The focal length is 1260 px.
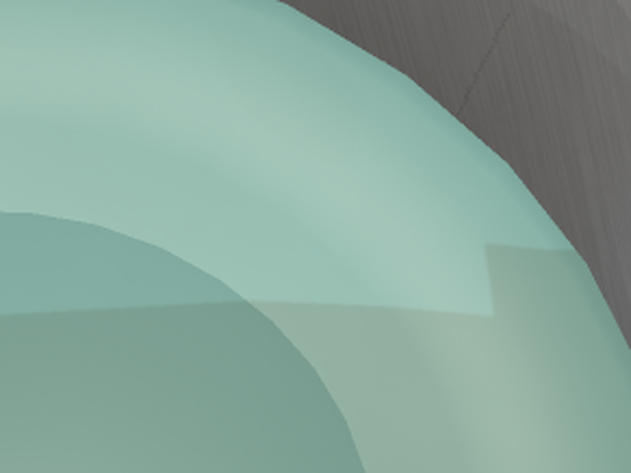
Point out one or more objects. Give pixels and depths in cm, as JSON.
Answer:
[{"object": "plate", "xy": [16, 378], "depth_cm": 22.7}]

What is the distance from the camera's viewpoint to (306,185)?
0.205m

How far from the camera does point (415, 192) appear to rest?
199 mm

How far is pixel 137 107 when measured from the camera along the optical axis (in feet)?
0.657

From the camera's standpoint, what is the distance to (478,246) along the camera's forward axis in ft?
0.662

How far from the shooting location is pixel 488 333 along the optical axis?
211mm

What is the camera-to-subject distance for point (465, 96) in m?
0.214
